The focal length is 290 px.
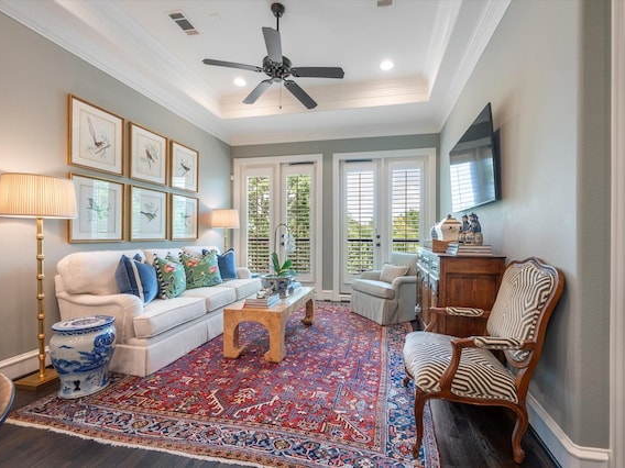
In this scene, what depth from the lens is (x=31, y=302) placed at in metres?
2.61

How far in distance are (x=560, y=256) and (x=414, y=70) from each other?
3274 mm

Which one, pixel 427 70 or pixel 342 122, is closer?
pixel 427 70

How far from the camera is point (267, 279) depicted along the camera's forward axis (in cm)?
315

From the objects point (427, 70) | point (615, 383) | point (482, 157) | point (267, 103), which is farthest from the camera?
point (267, 103)

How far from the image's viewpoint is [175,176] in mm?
4251

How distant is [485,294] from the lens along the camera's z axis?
6.87 ft

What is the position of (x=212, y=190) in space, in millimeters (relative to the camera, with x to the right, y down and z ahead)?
(-1706, -754, 5110)

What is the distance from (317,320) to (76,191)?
3.03 m

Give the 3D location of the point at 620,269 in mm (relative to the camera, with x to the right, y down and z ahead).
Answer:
(1440, 167, 1274)

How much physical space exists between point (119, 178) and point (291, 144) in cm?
281

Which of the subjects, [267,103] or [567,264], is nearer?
[567,264]

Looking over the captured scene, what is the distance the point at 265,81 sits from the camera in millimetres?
3213

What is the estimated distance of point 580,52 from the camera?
132 cm

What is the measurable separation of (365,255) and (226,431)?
3.70 m

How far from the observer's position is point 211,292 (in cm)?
340

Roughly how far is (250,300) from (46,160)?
2200 mm

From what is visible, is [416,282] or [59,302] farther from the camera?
[416,282]

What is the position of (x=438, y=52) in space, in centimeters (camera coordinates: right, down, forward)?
(141, -203, 315)

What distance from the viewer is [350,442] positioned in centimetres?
162

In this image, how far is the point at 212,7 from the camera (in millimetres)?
2814

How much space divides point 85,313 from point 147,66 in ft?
9.00

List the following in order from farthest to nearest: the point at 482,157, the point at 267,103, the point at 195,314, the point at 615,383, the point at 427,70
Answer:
the point at 267,103 → the point at 427,70 → the point at 195,314 → the point at 482,157 → the point at 615,383
